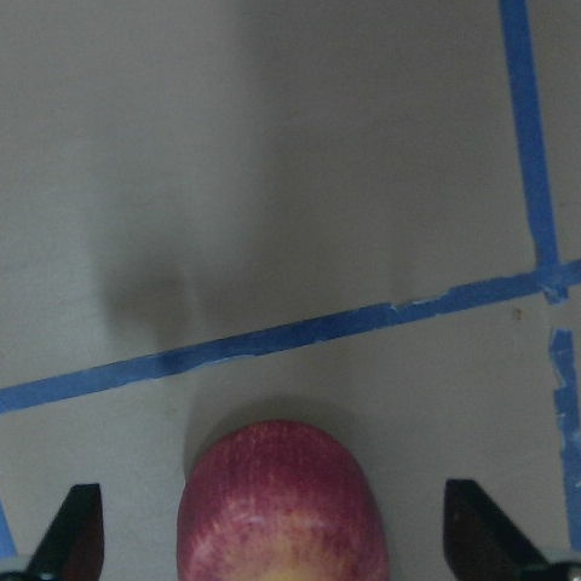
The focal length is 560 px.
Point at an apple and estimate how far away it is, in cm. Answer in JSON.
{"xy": [277, 505], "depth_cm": 17.5}
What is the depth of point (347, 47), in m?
0.200
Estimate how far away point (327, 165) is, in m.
0.208
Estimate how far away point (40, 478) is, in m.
0.229
